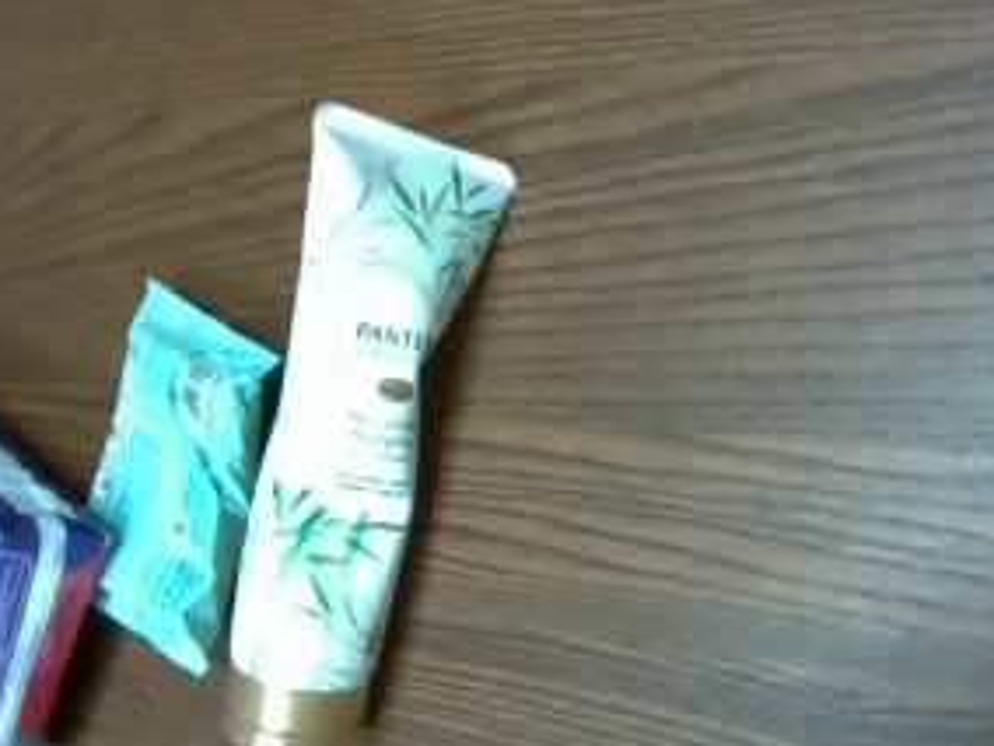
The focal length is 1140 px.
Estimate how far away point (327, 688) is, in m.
0.38
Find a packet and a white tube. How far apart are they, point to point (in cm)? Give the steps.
Packet: at (169, 495), depth: about 42.5 cm
White tube: at (404, 197), depth: about 36.6 cm
Difference in the image plane: about 13.6 cm
Depth difference = 42.5 - 36.6 = 5.9 cm
Straight-line distance = sqrt(difference in the image plane^2 + depth difference^2) = sqrt(13.6^2 + 5.9^2) = 14.8 cm
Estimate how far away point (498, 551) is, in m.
0.39
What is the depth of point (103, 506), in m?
0.45
